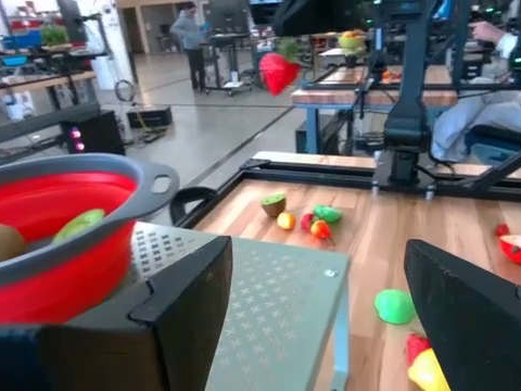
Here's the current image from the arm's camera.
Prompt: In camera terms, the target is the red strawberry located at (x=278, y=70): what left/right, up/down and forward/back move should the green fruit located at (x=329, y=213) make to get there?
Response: left by 3.3 inches, up by 5.3 inches and back by 13.3 inches

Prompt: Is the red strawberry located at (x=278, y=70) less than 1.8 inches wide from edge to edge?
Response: yes

